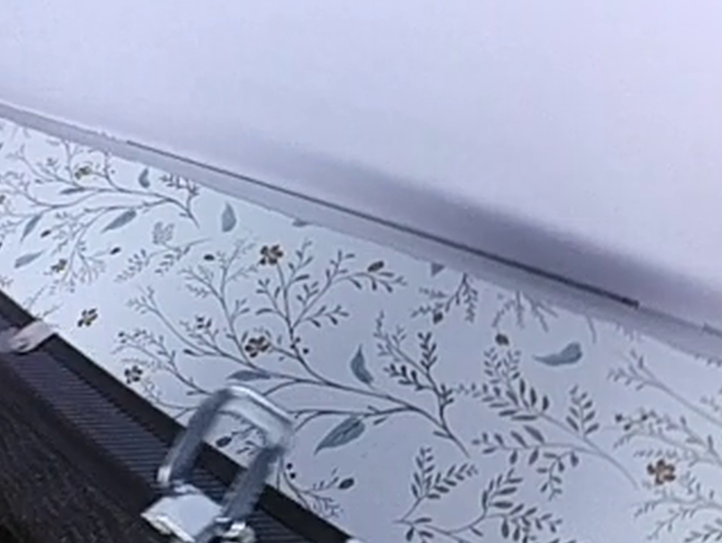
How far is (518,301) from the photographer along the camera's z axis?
471 millimetres

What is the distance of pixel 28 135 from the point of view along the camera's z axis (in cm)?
74.0

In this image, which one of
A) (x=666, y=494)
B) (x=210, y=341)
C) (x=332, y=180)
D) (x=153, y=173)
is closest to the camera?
(x=666, y=494)

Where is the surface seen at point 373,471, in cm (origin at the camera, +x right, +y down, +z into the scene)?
(0.6, 11.1, 42.2)

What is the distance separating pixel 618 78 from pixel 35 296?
0.46 metres

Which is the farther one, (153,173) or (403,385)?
(153,173)

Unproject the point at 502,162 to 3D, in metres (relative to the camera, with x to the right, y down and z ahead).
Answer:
(0.079, -0.062, 0.428)

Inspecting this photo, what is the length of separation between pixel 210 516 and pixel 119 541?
82 millimetres

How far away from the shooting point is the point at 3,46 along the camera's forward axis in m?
0.69

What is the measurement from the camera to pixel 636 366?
16.64 inches

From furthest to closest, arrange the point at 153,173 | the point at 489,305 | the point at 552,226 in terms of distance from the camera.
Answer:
the point at 153,173 → the point at 489,305 → the point at 552,226

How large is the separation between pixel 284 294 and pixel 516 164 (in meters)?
0.18

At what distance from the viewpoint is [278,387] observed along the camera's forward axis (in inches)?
18.64

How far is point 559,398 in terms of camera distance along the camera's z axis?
1.385 feet

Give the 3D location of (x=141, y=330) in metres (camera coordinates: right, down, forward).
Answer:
(-0.155, 0.041, 0.531)

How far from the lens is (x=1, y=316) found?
0.825ft

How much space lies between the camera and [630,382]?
0.42 metres

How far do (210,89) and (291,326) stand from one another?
0.18 meters

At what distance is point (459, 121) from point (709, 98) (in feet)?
0.48

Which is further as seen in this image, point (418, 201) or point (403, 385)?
point (418, 201)

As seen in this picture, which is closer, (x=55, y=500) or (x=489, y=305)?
(x=55, y=500)

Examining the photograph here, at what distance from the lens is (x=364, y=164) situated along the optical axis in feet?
1.66

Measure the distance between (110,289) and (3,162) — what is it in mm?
264
